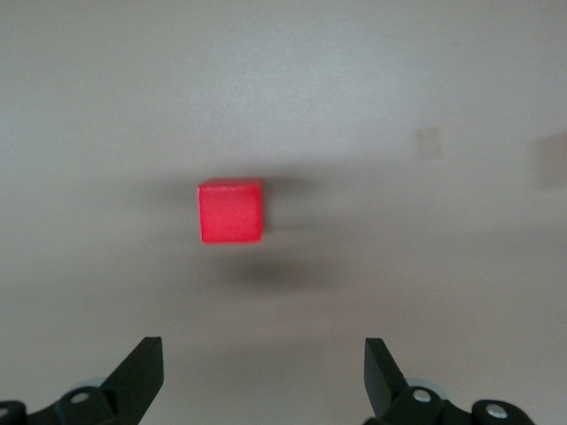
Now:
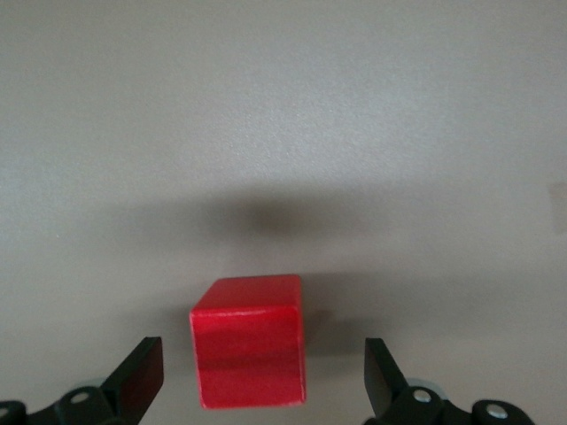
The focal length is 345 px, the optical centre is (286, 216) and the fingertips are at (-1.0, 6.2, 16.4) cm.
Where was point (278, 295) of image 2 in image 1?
[249, 183]
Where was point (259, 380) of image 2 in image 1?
[235, 225]
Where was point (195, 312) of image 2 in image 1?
[200, 187]
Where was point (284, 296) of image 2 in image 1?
[252, 183]
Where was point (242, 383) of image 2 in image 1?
[225, 227]
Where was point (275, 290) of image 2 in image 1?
[247, 182]
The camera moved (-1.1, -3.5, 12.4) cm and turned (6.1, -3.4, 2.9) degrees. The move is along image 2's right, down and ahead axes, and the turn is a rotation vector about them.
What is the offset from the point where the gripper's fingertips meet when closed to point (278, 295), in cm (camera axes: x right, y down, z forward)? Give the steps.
Match in image 1: (249, 183)
Lens distortion: small
Corrected for the turn = (249, 183) rotated by (-6.1, 3.4, -2.9) degrees = (269, 221)
Parallax in y = 221 - 295 = -74 px
Pixels from centre = 221 - 216 = 5 px
Depth = (focal length · move down - pixels from centre · move ahead) / parallax = (345 · (-3.5) - 5 · 12.4) / (-74) = (-1207.5 - 62) / (-74) = -1269.5 / (-74) = 17.2 cm
Right of the camera = (x - centre x) · depth / focal length = (278 - 286) · 17.2 / 345 = -0.4 cm
Down from the camera = (y - centre y) · depth / focal length = (295 - 216) · 17.2 / 345 = 3.9 cm
From the fingertips = (right, down, depth) - fingertips = (-0.4, 3.9, 17.2) - (-1.0, 6.2, 16.4) = (0.6, -2.3, 0.8) cm
Between the fingers? no
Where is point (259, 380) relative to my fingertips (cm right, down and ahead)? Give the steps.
Match in image 1: (235, 225)
Lens distortion: small
Corrected for the turn = (235, 225) rotated by (-6.1, 3.4, -2.9) degrees = (257, 264)
Parallax in y = 264 - 380 = -116 px
Pixels from centre = 264 - 216 = 48 px
Depth = (focal length · move down - pixels from centre · move ahead) / parallax = (345 · (-3.5) - 48 · 12.4) / (-116) = (-1207.5 - 595.2) / (-116) = -1802.7 / (-116) = 15.5 cm
Right of the camera = (x - centre x) · depth / focal length = (259 - 286) · 15.5 / 345 = -1.2 cm
Down from the camera = (y - centre y) · depth / focal length = (380 - 216) · 15.5 / 345 = 7.4 cm
From the fingertips = (right, down, depth) - fingertips = (-1.2, 7.4, 15.5) - (-1.0, 6.2, 16.4) = (-0.2, 1.2, -0.9) cm
Between the fingers? maybe
